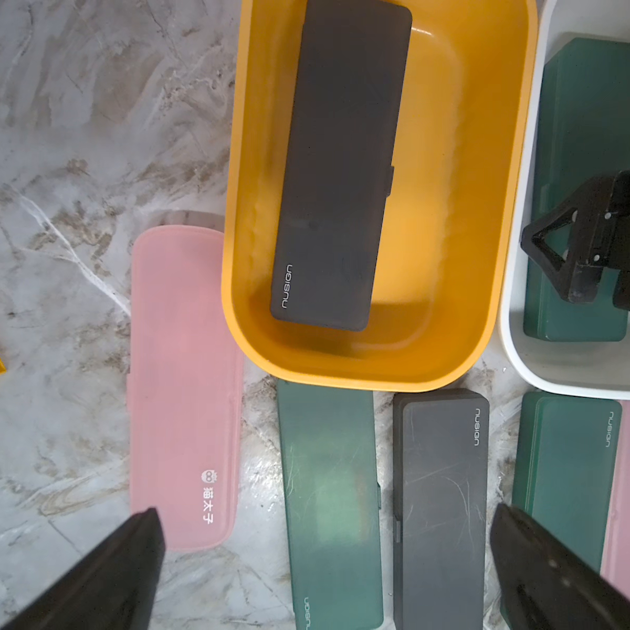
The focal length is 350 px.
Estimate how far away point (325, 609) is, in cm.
26.4
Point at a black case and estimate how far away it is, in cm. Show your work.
Pixel: (355, 33)
Endpoints: (287, 155), (392, 168)
Span in the image = sqrt((392 - 287)**2 + (168 - 155)**2) = 106 px
Actual span ~ 6.8 cm
Distance = focal length * actual span / span in the image = 350 * 6.8 / 106 = 22.5 cm
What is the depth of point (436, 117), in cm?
25.9
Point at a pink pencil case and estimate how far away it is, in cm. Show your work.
Pixel: (184, 381)
Endpoints: (178, 550), (191, 226)
Span in the image = sqrt((191 - 178)**2 + (550 - 226)**2) = 324 px
Actual span ~ 21.5 cm
Distance = focal length * actual span / span in the image = 350 * 21.5 / 324 = 23.2 cm
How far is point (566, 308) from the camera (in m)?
0.257
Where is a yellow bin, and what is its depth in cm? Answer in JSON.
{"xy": [464, 108], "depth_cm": 25.3}
